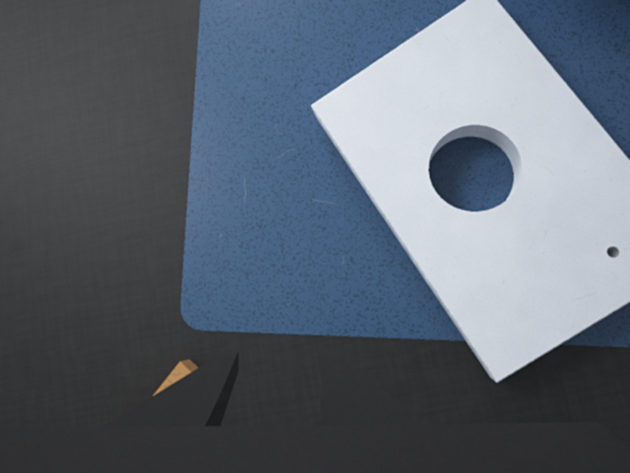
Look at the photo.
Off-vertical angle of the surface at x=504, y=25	90 degrees
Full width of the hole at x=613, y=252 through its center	5 mm
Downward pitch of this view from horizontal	77 degrees
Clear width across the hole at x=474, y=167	40 mm
